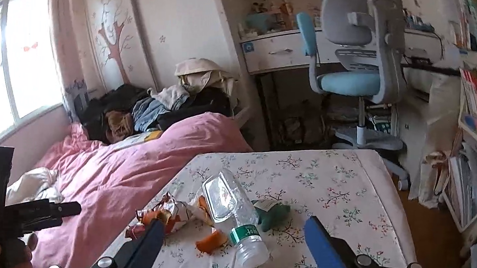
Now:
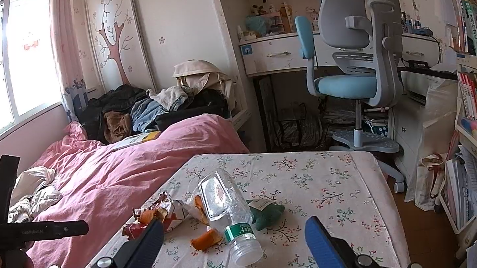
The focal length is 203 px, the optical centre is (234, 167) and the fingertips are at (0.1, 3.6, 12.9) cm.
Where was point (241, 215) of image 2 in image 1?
[246, 217]
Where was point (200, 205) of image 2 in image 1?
[204, 206]
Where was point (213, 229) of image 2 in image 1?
[218, 231]
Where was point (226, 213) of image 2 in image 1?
[232, 215]
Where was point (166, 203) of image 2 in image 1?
[169, 204]
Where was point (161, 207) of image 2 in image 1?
[164, 208]
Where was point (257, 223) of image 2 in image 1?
[263, 224]
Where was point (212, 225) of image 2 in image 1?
[217, 227]
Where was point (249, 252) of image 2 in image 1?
[255, 254]
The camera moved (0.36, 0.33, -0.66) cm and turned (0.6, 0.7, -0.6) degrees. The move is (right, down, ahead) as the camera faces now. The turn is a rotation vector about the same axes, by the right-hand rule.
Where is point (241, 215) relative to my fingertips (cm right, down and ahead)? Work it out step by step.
In image 1: (246, 217)
Lens distortion: small
Corrected for the turn = (246, 217) rotated by (-0.6, -0.7, 0.6) degrees = (243, 219)
Parallax in y = 219 - 215 = 4 px, too small to triangulate
Depth by eye ≈ 27.2 cm
Right of the camera ≈ 1.0 cm
Down from the camera ≈ 6.6 cm
Offset = (right, down, depth) - fingertips = (1.0, 6.6, 27.2) - (0.1, 3.6, 12.9) = (0.9, 3.0, 14.3) cm
If I closed now, would that point be between the fingertips? no
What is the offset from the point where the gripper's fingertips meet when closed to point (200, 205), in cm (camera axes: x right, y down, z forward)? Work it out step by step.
In image 1: (204, 206)
Lens distortion: small
Corrected for the turn = (204, 206) rotated by (-0.6, -0.7, 0.6) degrees = (201, 208)
Parallax in y = 208 - 205 = 3 px, too small to triangulate
Depth by eye ≈ 35.1 cm
Right of the camera ≈ -6.0 cm
Down from the camera ≈ 6.7 cm
Offset = (right, down, depth) - fingertips = (-6.0, 6.7, 35.1) - (0.1, 3.6, 12.9) = (-6.1, 3.1, 22.2) cm
If I closed now, would that point be between the fingertips? no
